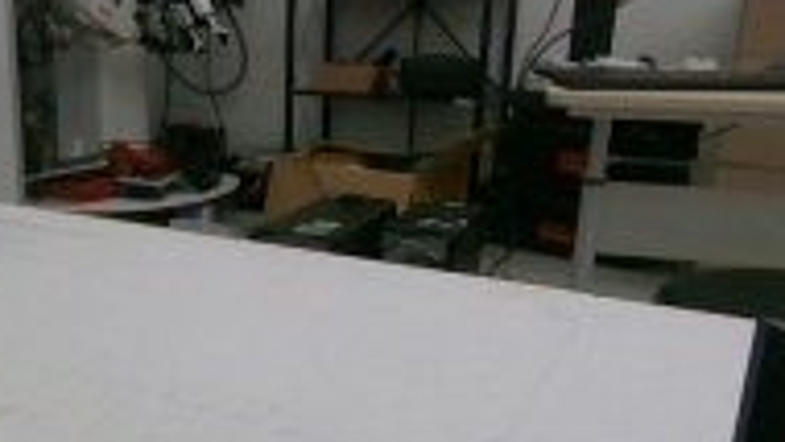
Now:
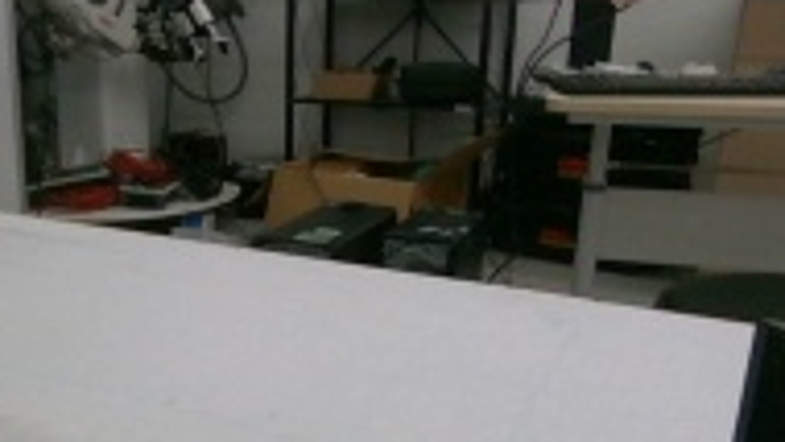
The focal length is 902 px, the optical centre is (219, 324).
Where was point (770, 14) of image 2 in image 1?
[771, 9]
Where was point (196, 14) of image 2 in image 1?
[196, 5]
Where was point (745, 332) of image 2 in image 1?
[746, 329]
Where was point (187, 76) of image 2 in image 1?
[187, 67]
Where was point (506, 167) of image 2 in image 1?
[505, 161]
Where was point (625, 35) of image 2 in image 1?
[626, 29]
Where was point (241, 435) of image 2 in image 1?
[241, 429]
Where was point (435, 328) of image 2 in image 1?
[436, 322]
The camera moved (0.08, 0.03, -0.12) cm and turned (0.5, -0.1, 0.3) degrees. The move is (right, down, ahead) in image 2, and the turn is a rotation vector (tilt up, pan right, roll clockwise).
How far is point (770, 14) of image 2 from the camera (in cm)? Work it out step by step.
Match in image 1: (771, 9)
Lens distortion: small
Without the rotation = (771, 9) rotated by (-0.5, 0.1, -0.3) degrees = (770, 15)
Parallax in y = 15 − 14 = 1 px, too small to triangulate
Depth by eye ≈ 209.4 cm
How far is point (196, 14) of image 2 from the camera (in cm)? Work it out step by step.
Match in image 1: (196, 5)
Lens distortion: small
Without the rotation = (196, 5) rotated by (-0.5, 0.1, -0.3) degrees = (196, 14)
Parallax in x = 196 − 196 = 0 px, too small to triangulate
Depth by eye ≈ 303.0 cm
